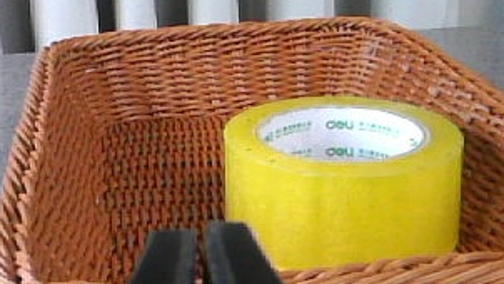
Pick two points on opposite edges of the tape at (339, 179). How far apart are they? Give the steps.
Real span ≈ 10.3 cm
Edge pixels: (225, 184), (459, 179)
Span in the image = √((459 − 225)² + (184 − 179)²) = 234 px
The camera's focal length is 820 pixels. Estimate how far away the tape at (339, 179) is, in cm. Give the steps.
Distance from the camera = focal length × real span / span in the image = 820 × 10.3 / 234 = 36.1 cm
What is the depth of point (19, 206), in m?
0.31
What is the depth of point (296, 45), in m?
0.56
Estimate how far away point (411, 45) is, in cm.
51.2
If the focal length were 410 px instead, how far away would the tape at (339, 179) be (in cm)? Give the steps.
Distance from the camera = focal length × real span / span in the image = 410 × 10.3 / 234 = 18.0 cm
